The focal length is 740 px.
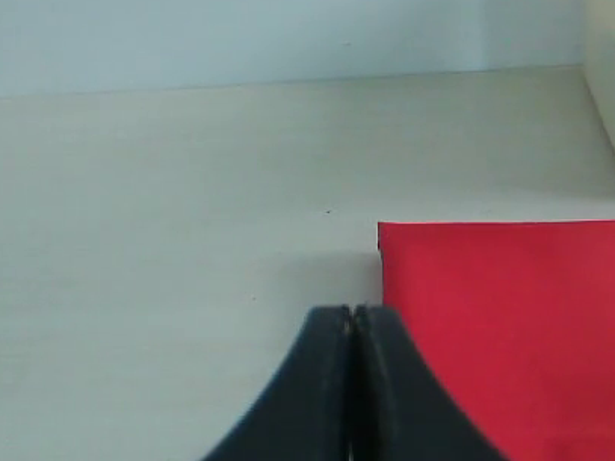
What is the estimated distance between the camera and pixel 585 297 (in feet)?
1.263

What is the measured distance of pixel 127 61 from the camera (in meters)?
0.678

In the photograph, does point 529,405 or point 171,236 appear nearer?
point 529,405

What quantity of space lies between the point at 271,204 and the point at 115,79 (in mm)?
265

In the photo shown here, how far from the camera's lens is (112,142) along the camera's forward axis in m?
0.612

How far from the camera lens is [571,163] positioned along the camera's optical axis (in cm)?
51.3

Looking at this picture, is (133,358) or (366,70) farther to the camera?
(366,70)

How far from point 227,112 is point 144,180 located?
0.379 ft

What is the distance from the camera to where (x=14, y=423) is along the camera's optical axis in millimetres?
379

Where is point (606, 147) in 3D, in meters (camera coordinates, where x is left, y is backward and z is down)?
(-0.217, -0.527, -0.060)

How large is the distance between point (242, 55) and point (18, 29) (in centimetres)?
19.8

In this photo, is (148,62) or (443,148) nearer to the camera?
(443,148)

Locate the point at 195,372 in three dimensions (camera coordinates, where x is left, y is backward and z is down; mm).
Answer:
(56, -392, 71)

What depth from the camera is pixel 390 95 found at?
633 mm

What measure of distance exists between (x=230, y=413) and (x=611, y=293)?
0.663ft

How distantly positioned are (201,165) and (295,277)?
0.161m

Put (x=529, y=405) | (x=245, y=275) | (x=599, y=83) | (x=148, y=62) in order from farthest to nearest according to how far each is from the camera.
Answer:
(x=148, y=62) → (x=599, y=83) → (x=245, y=275) → (x=529, y=405)

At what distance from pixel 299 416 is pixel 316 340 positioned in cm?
1.9

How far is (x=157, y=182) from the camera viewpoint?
1.813 feet

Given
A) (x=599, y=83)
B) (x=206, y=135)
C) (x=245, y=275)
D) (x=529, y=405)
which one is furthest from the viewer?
(x=206, y=135)

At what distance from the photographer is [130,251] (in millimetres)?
485

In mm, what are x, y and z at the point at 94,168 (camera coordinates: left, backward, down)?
(163, -580, -48)

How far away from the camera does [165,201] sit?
53.0 cm
